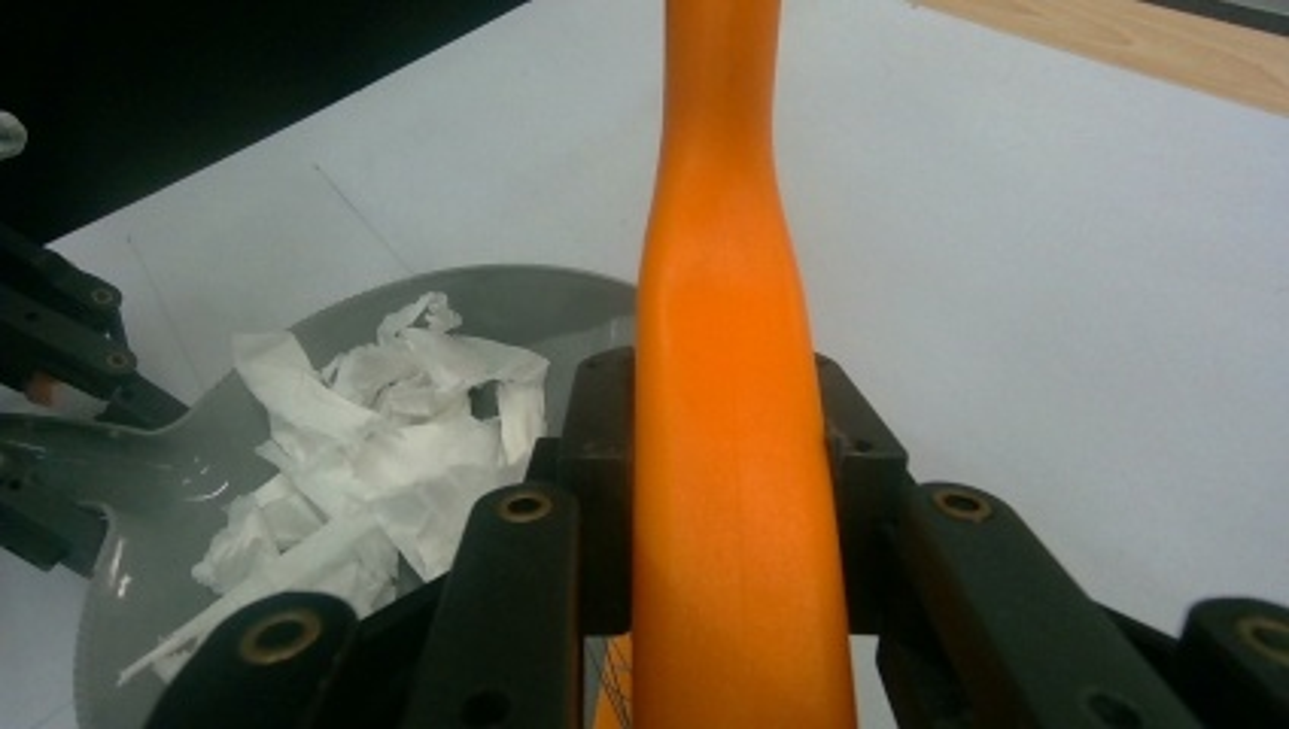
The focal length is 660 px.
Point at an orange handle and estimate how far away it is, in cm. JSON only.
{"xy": [737, 563], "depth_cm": 7.1}
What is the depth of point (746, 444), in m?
0.078
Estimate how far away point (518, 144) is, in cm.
32.7
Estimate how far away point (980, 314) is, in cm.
22.9
